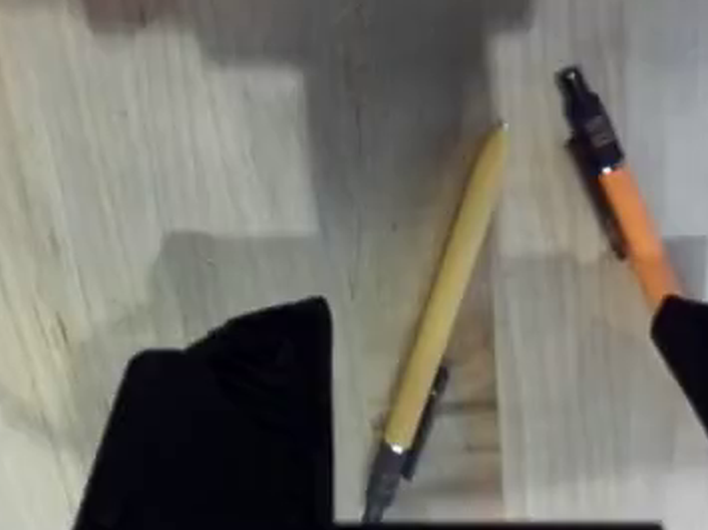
What distance separates point x=308, y=96 from the camera? Use inches. Digits only.

8.9

Depth of point x=4, y=361 from the viewer? Use inches. Digits only.

9.6

Give me the depth of point x=505, y=200. Use inches. Digits only.

9.4

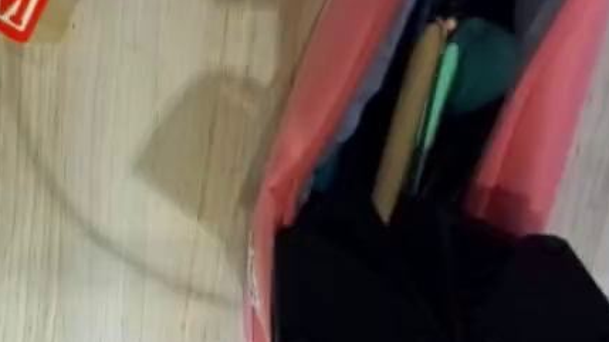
What distance separates point x=203, y=60 from the camera? Use inches. Digits only.

9.6

Depth of point x=206, y=33 from the viewer? Use inches. Digits only.

9.5

Give me the depth of point x=117, y=321. Use inches. Digits only.

10.8

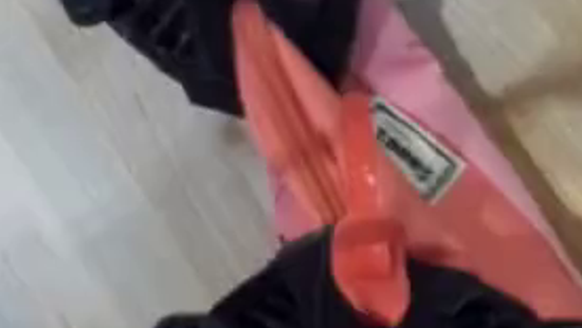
What distance separates point x=530, y=140 from the camera? Use inches. Digits only.

11.1

Depth of point x=369, y=30 from the viewer? Use inches. Digits only.

10.1

Give me the depth of point x=269, y=244. Use inches. Digits only.

13.0

